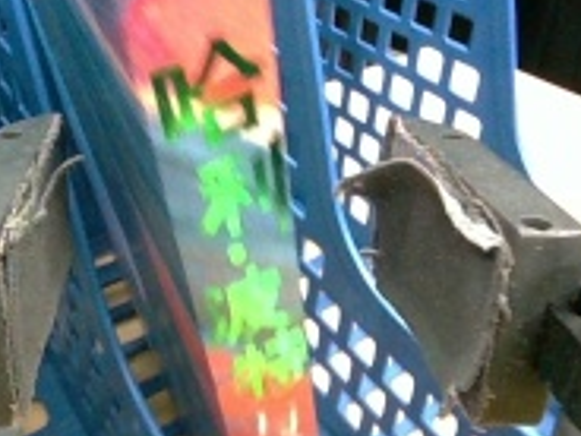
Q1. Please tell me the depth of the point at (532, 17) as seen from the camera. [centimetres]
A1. 132.1

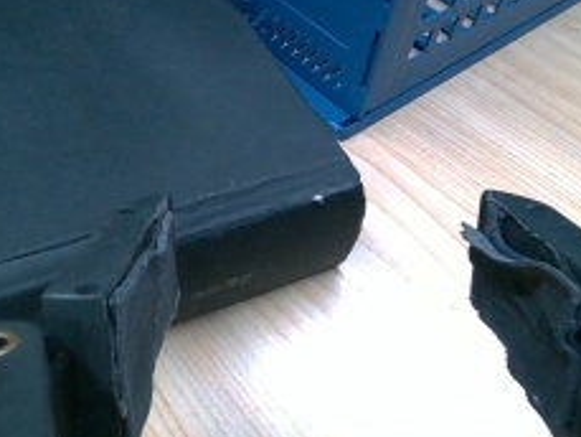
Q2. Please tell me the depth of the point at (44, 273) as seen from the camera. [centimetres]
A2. 12.6

